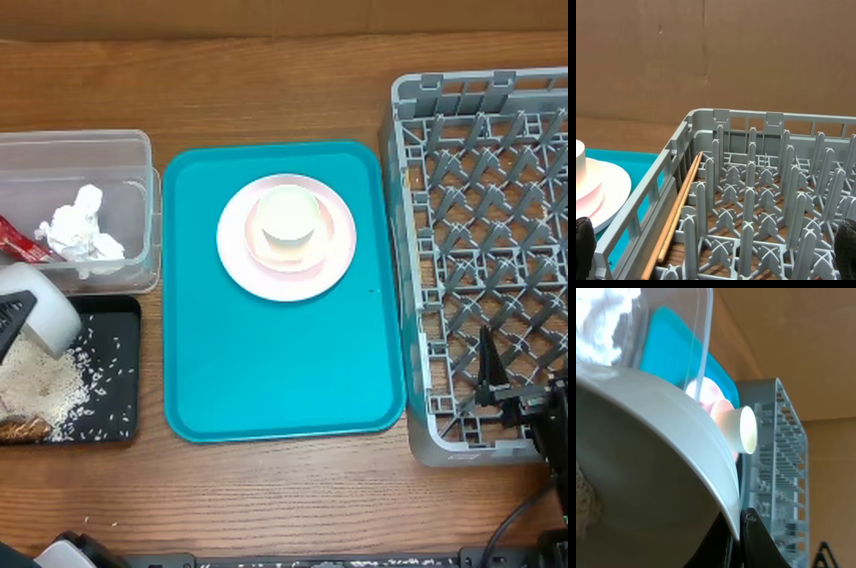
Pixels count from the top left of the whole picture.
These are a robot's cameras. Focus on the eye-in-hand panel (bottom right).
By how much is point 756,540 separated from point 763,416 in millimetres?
509

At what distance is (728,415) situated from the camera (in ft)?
1.292

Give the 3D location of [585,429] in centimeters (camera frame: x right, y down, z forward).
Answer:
(-6.5, 0.1, 13.3)

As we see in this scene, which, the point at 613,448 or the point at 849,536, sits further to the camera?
the point at 849,536

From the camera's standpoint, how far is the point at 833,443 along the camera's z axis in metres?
1.100

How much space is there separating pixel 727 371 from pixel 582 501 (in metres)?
0.473

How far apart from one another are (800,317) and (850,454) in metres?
0.706

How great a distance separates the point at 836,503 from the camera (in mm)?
1029

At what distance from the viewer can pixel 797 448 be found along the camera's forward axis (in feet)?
2.805

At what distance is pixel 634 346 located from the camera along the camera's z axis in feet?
1.031

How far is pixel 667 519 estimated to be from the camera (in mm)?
144

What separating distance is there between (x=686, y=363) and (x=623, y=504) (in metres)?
0.313

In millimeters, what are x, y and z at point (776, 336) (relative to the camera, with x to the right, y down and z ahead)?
(166, -247, 671)

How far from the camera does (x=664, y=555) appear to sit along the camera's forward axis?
0.451 ft

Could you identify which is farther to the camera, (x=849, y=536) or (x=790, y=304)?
(x=849, y=536)

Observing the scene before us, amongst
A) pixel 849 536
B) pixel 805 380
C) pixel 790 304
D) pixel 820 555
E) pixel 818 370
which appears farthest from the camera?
pixel 849 536

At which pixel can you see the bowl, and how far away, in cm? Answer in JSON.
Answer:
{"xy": [629, 459], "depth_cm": 14.0}

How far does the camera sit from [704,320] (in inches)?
10.87
